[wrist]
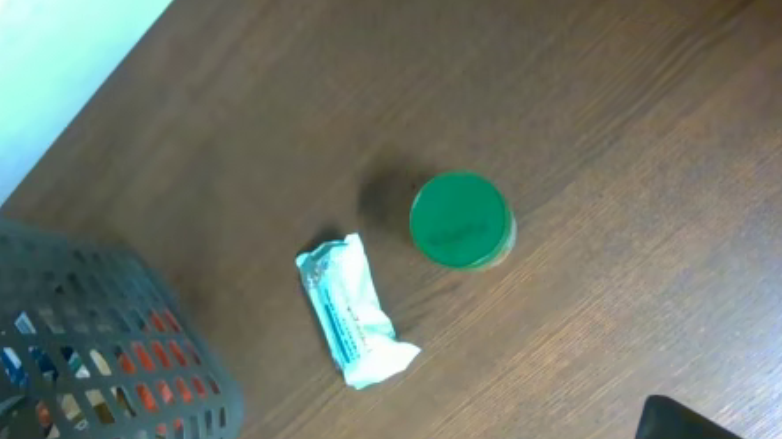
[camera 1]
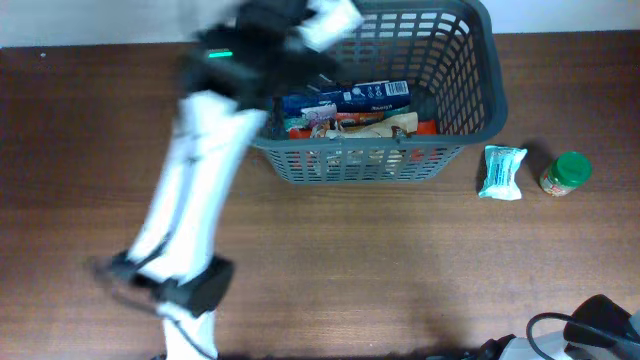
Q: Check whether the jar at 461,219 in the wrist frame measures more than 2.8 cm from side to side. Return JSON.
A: {"value": true}
